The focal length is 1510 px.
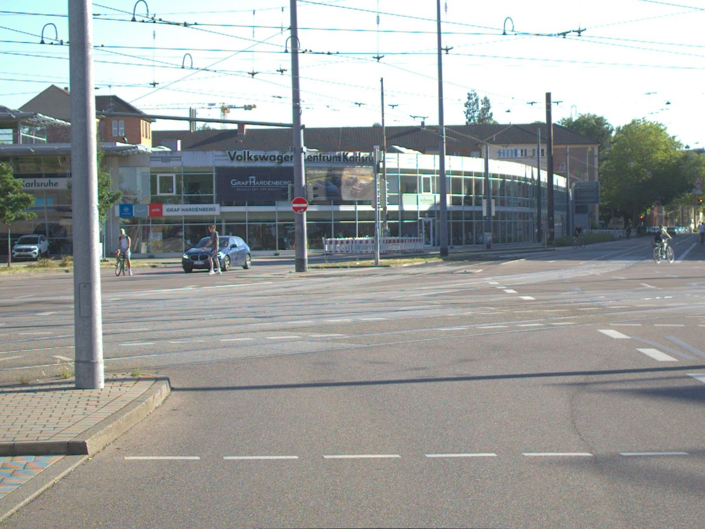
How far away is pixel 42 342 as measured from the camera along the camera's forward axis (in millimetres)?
21282

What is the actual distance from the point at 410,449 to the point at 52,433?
257cm

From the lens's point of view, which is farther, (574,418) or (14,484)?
(574,418)

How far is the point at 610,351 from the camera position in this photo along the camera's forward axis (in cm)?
1928

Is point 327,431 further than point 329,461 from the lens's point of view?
Yes

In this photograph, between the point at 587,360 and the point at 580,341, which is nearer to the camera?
the point at 587,360

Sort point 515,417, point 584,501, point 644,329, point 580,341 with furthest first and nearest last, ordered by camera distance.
point 644,329
point 580,341
point 515,417
point 584,501

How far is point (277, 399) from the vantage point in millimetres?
14147

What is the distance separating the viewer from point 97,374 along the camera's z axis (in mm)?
16548

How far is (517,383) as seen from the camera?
1579 cm

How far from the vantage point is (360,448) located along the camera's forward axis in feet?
36.4

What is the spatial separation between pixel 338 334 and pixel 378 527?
46.8ft

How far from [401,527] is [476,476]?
72.5 inches

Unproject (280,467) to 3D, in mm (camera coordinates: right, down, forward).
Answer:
(-490, 1357, 10198)

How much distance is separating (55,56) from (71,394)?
64.7 feet

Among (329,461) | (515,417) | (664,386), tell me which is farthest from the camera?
(664,386)

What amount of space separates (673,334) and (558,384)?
6.69 metres

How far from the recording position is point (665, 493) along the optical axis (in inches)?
366

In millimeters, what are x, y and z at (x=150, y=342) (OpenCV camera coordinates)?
(-2807, 1081, 21089)

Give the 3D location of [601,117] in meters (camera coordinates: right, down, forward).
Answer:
(9.23, -5.40, 55.82)

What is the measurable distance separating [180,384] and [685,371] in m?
6.00

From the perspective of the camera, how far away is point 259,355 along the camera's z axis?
18.6 m

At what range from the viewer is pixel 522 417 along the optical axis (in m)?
12.9
